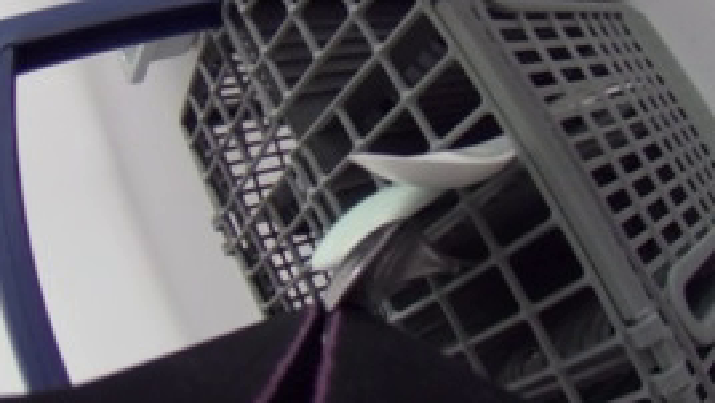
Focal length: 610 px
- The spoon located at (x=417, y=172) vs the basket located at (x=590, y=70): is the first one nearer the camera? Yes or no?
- Yes
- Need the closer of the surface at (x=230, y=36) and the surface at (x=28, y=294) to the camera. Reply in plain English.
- Closer: the surface at (x=28, y=294)
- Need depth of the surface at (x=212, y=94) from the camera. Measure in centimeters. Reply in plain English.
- About 22.3 centimetres from the camera.
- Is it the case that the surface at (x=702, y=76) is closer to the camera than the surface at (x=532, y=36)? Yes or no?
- No
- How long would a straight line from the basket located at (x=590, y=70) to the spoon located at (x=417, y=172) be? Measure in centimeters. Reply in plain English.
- About 7.4 centimetres apart.
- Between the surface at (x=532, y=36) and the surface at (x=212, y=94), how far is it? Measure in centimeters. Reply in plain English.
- Close to 12.5 centimetres.
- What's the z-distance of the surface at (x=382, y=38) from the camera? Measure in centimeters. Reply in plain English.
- It's roughly 15.0 centimetres from the lens.
